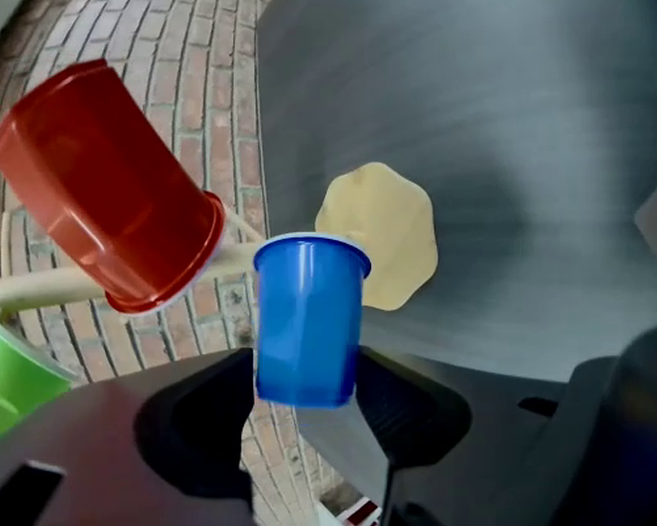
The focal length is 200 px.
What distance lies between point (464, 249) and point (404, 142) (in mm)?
114

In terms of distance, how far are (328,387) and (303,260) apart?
0.058 m

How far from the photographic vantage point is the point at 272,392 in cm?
8.0

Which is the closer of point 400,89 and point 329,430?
point 400,89

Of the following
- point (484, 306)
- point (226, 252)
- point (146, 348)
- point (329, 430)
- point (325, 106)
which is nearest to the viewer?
point (226, 252)

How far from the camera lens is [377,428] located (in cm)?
7.4

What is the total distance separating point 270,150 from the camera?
35.4cm

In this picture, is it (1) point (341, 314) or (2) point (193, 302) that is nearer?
(1) point (341, 314)

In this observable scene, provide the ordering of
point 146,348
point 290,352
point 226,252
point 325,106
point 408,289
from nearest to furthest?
point 290,352, point 226,252, point 408,289, point 325,106, point 146,348

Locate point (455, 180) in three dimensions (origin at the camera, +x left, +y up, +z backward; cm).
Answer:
(-10.8, 6.7, -14.7)

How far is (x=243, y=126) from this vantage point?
1.148 feet

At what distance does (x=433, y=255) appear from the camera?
17.0 centimetres

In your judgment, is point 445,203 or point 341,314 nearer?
point 341,314

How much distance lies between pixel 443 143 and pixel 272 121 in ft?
1.107

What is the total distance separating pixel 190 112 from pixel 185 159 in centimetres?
10.6

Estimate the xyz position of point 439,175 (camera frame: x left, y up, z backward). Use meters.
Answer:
(-0.099, 0.075, -0.155)

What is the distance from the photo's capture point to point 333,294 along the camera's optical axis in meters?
0.090

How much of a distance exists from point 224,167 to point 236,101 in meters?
0.165

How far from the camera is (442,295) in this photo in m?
0.174

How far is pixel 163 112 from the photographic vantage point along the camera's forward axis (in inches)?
9.45

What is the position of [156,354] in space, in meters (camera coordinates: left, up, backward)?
(0.316, -0.180, -0.278)

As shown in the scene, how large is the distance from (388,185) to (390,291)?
108mm

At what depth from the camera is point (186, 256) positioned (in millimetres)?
63
